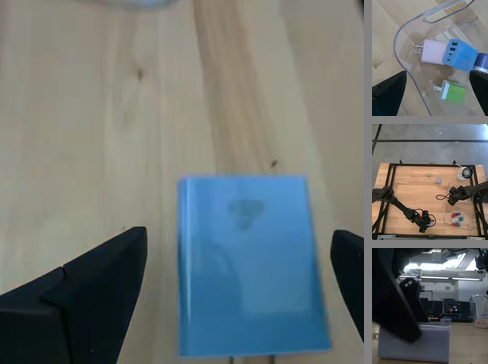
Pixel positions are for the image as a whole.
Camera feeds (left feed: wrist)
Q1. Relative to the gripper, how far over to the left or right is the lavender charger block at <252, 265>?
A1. Right by 4 mm

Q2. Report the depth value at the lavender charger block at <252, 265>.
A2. 102 mm

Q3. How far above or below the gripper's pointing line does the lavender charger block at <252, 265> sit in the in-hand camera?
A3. Down by 3 mm

